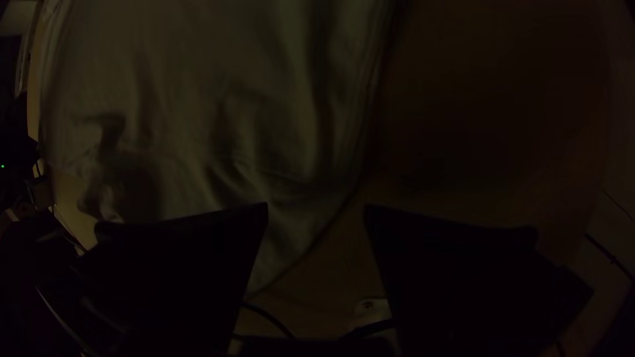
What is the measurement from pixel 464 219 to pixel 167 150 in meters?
0.209

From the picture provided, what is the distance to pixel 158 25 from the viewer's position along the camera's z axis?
0.118 m

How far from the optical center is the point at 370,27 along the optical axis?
0.103m

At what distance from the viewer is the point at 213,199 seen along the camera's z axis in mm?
140

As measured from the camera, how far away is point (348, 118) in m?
0.117

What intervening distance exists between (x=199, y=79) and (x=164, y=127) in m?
0.045

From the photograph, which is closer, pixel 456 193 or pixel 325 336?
pixel 456 193

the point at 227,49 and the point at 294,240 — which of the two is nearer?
the point at 227,49

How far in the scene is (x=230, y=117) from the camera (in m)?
0.126

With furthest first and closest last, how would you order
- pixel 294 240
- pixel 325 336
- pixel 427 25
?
pixel 325 336
pixel 294 240
pixel 427 25

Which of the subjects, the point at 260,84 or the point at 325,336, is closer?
the point at 260,84

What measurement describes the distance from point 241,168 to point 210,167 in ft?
0.076

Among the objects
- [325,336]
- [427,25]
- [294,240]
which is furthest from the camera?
[325,336]

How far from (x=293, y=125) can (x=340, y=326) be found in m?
0.176

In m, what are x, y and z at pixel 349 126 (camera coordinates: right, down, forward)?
(0.017, -0.013, 0.118)

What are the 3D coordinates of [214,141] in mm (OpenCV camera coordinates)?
(-62, -6, 130)

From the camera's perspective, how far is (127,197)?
155 millimetres

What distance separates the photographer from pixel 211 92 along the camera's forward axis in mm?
124

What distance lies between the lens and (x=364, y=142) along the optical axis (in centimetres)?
12.0

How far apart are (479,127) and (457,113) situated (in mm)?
19

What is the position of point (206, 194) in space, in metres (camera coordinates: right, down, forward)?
(-0.074, 0.029, 0.140)

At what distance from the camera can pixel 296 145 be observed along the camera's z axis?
124 mm

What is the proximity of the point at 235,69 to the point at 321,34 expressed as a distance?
0.052m
